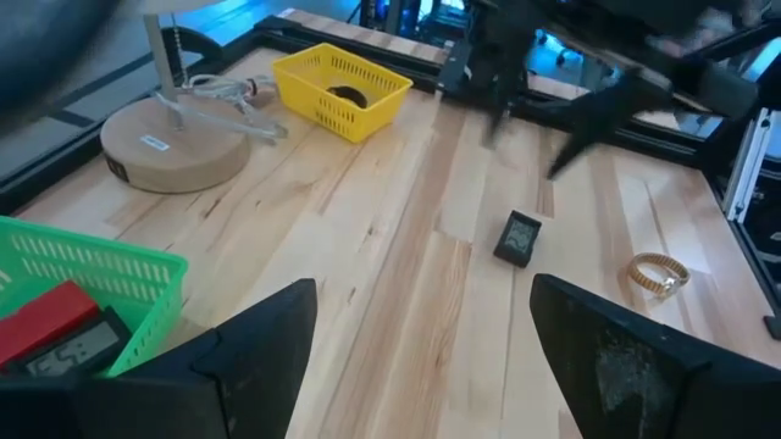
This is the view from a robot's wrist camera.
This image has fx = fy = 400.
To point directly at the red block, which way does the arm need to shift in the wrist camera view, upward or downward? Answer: Down in the wrist-cam view.
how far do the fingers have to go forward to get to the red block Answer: About 13.9 centimetres.
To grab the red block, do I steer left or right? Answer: Easy: left.
